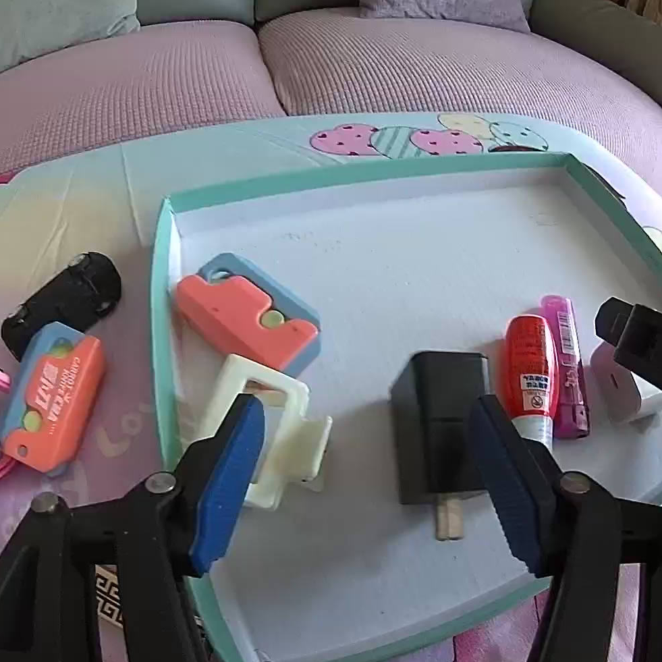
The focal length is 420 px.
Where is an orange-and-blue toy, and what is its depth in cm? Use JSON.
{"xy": [232, 303], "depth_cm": 17.7}
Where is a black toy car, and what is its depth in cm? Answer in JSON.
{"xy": [82, 293], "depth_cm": 17.9}
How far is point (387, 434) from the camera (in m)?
0.168
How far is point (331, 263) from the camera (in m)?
0.225
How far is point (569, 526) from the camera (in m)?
0.064
